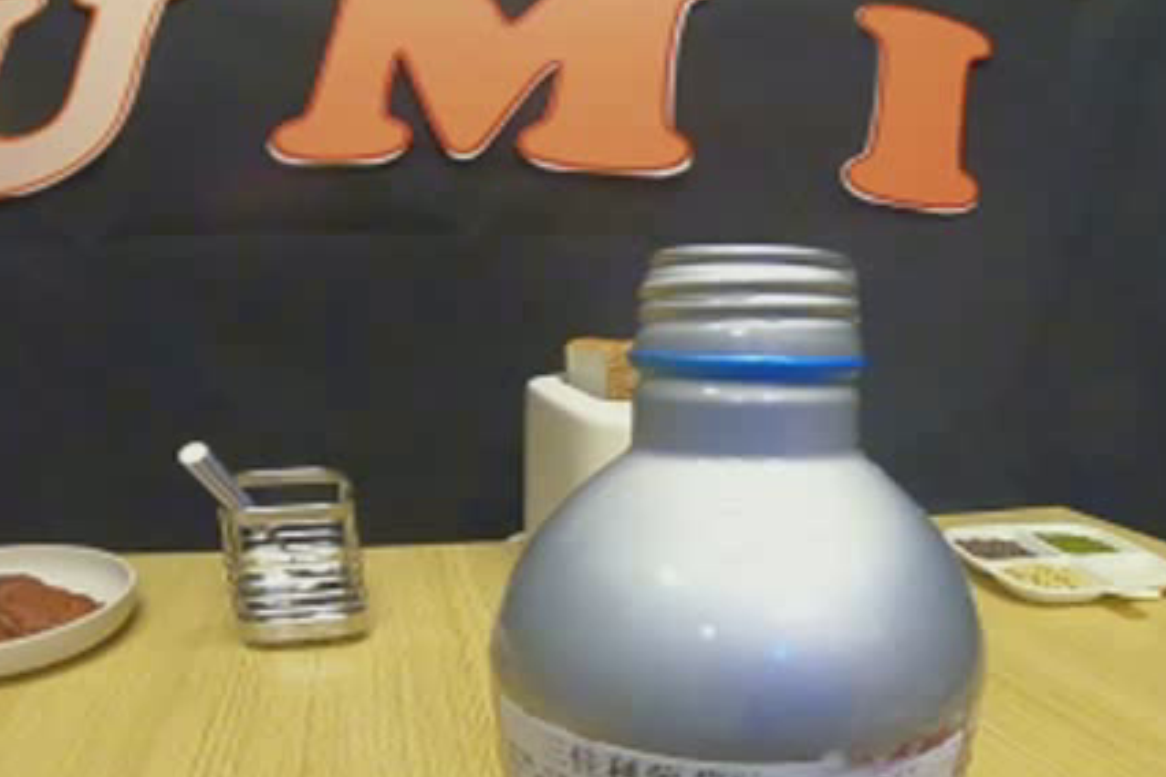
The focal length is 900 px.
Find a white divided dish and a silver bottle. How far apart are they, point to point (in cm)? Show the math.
White divided dish: at (75, 567), depth ≈ 45.9 cm
Silver bottle: at (743, 622), depth ≈ 9.4 cm
Difference across the image ≈ 38.9 cm
Depth difference = 45.9 − 9.4 = 36.5 cm
Distance = √(difference across the image² + depth difference²) = √(38.9² + 36.5²) = 53.3 cm
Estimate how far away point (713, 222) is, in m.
0.608
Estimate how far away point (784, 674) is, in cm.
9.2
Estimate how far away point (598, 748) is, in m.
0.098
